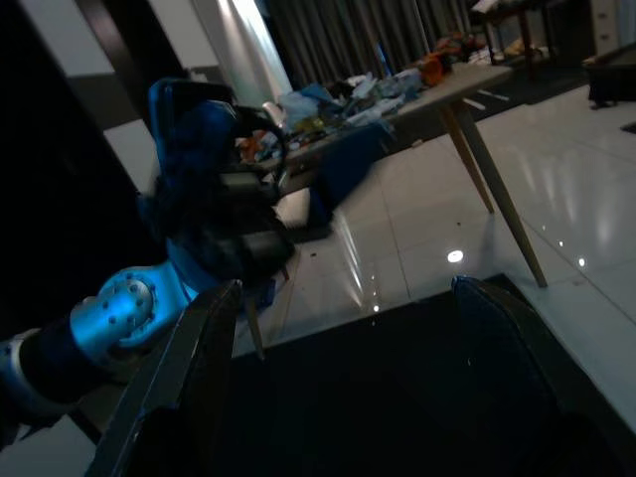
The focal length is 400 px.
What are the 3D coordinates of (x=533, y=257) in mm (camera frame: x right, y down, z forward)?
(640, 79, 1193)

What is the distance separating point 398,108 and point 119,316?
40.52 inches

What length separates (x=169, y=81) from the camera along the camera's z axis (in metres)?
0.23

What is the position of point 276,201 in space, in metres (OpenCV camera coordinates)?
(-0.020, -0.015, 0.199)

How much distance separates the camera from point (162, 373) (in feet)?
0.23

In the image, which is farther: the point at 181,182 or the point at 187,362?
the point at 181,182

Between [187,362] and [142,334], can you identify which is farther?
[142,334]

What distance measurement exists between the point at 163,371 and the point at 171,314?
20.7 cm

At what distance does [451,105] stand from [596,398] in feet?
3.68

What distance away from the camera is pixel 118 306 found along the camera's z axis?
0.872ft

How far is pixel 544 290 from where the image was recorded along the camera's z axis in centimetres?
119.1

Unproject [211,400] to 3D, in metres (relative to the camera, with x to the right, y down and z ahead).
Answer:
(-0.022, 0.035, 0.082)

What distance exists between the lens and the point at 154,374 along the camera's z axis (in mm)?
72

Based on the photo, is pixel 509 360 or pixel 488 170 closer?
pixel 509 360

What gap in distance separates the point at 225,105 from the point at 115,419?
0.17 m

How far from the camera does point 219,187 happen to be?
0.20 metres

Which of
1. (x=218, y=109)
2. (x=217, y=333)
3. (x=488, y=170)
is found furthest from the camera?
(x=488, y=170)

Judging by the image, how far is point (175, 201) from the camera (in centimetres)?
21.0

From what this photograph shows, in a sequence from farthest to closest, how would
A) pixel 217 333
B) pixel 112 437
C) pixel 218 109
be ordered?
pixel 218 109 > pixel 217 333 > pixel 112 437

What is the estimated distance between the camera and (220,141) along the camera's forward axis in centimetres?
20.3

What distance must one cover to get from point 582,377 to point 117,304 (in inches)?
10.42

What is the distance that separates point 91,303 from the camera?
0.28 metres
